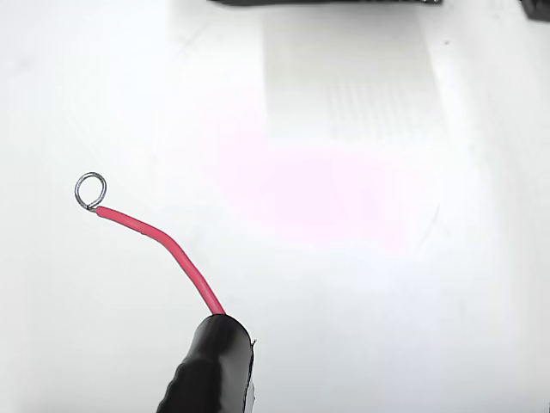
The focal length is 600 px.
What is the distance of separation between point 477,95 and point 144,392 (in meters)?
0.221

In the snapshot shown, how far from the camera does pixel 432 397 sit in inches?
9.33

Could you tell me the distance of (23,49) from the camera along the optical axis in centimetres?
32.9

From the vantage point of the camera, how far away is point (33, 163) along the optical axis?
0.295 meters

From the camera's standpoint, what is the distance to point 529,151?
0.279m

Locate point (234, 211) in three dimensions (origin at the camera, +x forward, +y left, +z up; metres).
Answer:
(0.278, 0.027, -0.001)

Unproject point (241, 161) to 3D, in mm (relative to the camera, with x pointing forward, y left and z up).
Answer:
(287, 24, 23)

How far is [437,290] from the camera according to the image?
0.257 m

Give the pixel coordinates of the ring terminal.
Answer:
[89, 191]

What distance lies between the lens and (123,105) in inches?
11.94

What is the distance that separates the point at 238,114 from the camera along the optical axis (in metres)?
0.296

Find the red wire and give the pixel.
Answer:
(168, 241)

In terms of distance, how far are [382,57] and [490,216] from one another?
4.12 inches

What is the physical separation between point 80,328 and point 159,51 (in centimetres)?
15.7

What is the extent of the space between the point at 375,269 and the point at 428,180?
5.2 centimetres

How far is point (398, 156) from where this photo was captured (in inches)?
11.17
